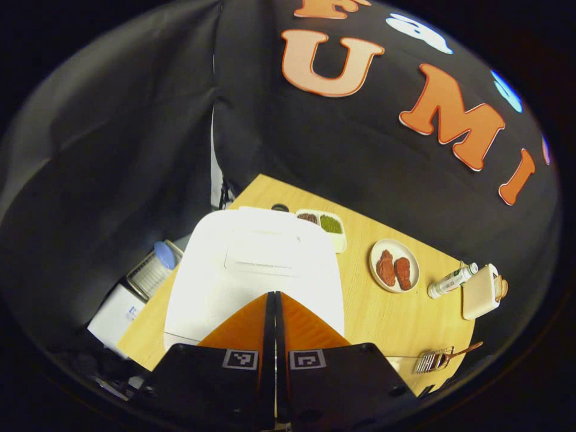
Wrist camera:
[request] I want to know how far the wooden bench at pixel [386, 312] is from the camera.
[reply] 39.1 centimeters
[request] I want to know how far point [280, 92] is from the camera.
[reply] 56.9 centimeters
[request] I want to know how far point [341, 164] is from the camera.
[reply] 66.1 centimeters
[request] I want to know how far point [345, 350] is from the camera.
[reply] 6.4 centimeters
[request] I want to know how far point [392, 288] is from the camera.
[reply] 42.8 centimeters
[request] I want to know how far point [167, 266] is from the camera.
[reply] 106.3 centimeters
